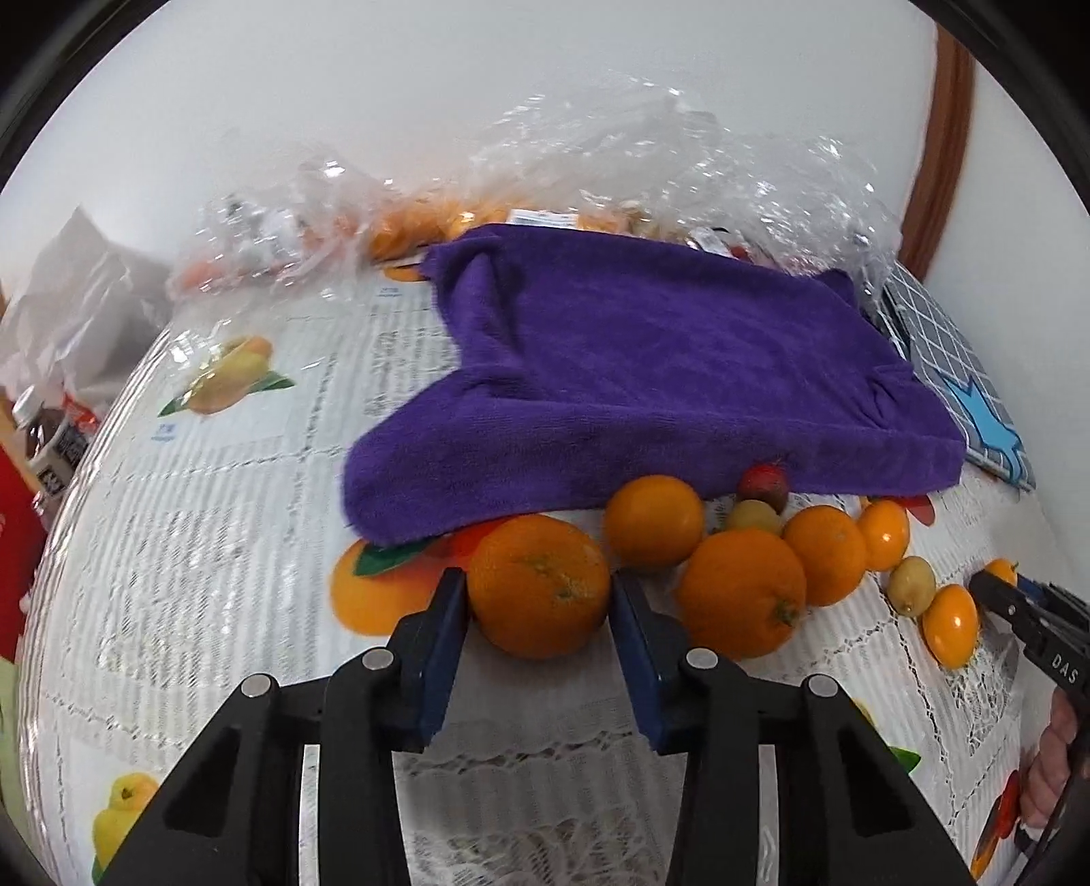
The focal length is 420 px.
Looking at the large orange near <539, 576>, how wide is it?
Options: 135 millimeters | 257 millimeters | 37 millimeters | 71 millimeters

37 millimeters

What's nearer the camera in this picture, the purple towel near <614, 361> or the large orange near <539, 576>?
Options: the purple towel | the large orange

the large orange

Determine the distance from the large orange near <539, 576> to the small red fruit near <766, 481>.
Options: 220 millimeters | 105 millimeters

105 millimeters

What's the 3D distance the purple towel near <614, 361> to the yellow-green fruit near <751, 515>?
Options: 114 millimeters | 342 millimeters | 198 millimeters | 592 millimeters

114 millimeters

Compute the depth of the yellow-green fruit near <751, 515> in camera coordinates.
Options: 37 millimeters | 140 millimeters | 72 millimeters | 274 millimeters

140 millimeters

